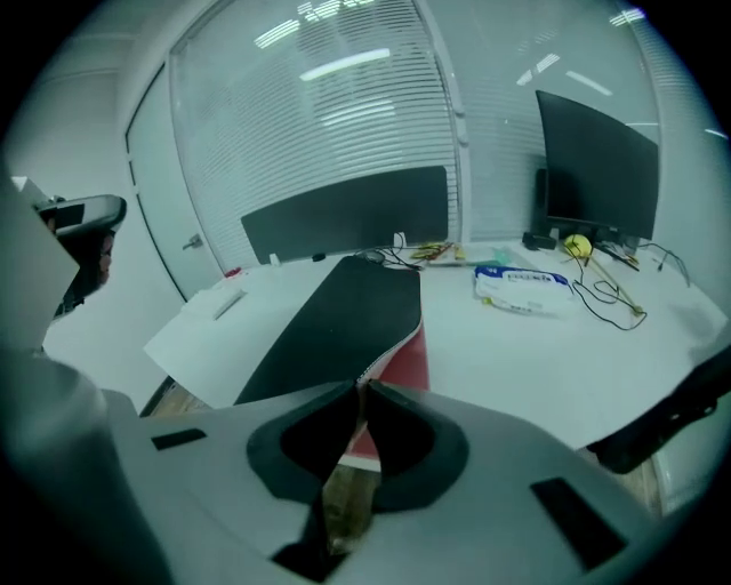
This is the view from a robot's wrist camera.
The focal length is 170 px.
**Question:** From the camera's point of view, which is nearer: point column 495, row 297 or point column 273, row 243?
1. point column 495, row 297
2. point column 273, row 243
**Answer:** 1

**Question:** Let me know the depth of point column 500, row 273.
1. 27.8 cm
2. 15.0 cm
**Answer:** 1

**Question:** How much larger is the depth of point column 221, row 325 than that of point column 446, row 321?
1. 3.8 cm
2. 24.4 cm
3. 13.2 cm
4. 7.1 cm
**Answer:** 3

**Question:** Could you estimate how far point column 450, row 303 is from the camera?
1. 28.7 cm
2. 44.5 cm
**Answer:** 1

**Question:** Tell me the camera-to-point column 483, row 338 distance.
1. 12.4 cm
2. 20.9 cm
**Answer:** 2

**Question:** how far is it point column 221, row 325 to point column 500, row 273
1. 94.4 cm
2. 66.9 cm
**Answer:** 2

